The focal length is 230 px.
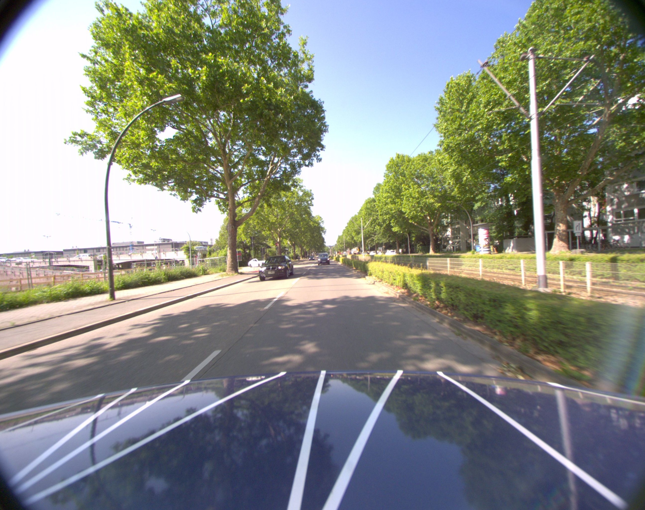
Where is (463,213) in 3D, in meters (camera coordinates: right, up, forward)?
(28.24, 8.98, 45.84)

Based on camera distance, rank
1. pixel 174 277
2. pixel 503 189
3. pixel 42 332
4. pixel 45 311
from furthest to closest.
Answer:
pixel 503 189
pixel 174 277
pixel 45 311
pixel 42 332

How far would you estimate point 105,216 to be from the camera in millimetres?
9224

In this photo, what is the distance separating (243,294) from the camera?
35.9 feet

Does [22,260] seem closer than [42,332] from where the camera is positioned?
No

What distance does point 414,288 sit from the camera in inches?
269

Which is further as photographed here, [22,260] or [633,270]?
[22,260]

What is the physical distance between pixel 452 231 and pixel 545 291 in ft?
179

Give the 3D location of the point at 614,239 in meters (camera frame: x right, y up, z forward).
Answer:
(33.12, 2.08, 25.81)

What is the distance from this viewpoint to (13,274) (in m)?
35.2

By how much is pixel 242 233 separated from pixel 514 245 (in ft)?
143

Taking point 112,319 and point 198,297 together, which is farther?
point 198,297

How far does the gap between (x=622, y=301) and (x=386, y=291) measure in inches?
246

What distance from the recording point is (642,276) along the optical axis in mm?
7039

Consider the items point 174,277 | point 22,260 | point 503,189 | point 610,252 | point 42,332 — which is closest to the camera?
point 42,332

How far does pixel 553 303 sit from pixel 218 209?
1205 inches

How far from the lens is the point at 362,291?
1015 centimetres

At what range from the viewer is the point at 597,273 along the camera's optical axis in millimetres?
8203

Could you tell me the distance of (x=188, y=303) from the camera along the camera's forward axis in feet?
31.4

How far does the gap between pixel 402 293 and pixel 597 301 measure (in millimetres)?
5006

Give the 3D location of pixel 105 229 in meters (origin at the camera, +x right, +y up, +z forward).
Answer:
(-8.88, 1.15, 9.22)

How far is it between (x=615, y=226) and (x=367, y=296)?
28542 mm

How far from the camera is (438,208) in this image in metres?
43.1
